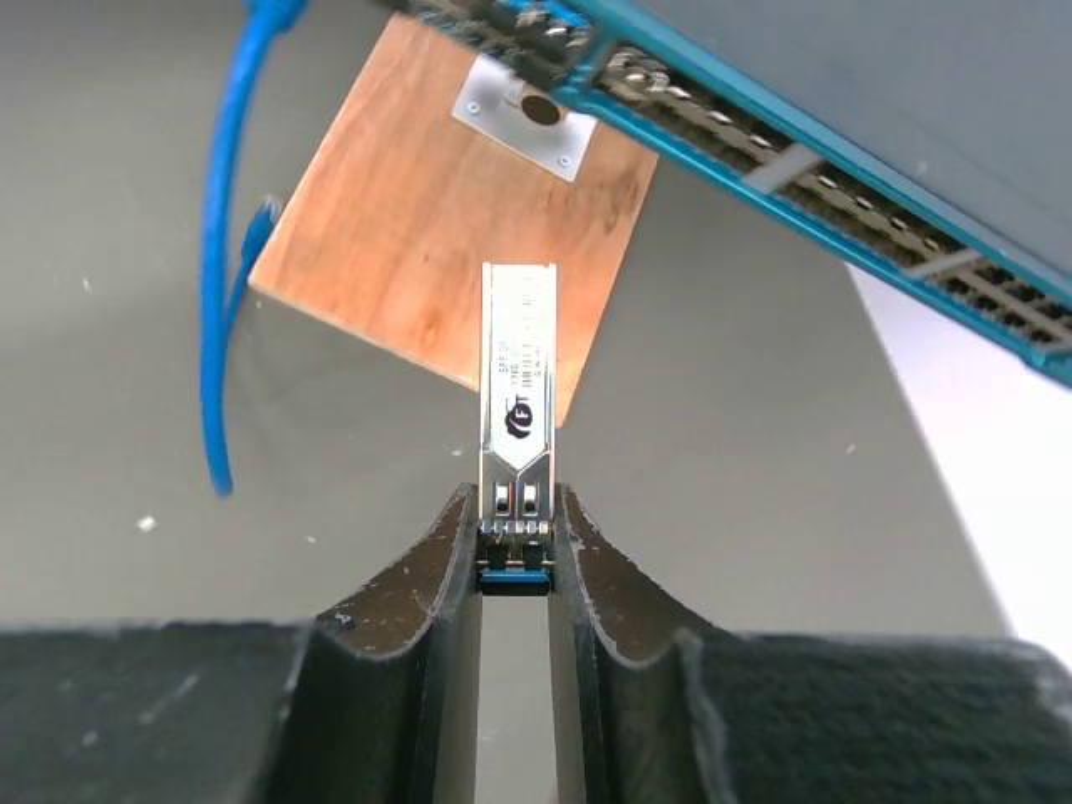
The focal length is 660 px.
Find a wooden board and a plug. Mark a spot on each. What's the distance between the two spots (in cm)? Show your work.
Wooden board: pixel (419, 252), depth ≈ 43.7 cm
Plug: pixel (518, 394), depth ≈ 12.1 cm
Difference in the image plane ≈ 12.5 cm
Depth difference = 43.7 − 12.1 = 31.6 cm
Total distance = √(difference in the image plane² + depth difference²) = √(12.5² + 31.6²) = 34.0 cm
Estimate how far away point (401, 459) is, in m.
0.42
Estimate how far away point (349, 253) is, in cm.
42.0
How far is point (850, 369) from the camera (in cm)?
57.0
